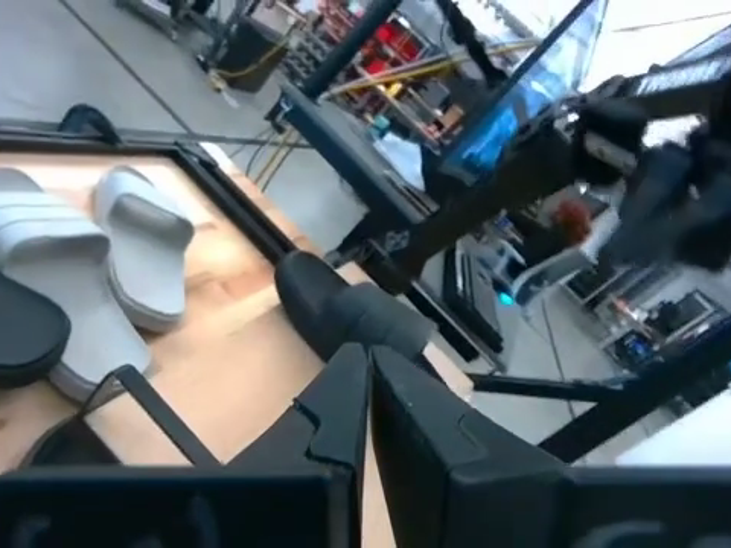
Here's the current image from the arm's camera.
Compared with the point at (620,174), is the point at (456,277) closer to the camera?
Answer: No.
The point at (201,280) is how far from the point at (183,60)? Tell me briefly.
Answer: Best guess: 412.3 centimetres.
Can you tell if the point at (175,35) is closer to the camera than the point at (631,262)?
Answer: No.
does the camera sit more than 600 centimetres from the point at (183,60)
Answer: No.
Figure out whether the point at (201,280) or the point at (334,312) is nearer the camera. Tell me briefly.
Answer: The point at (334,312) is closer.
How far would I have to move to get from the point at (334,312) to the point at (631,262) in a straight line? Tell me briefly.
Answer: Approximately 18.8 centimetres.
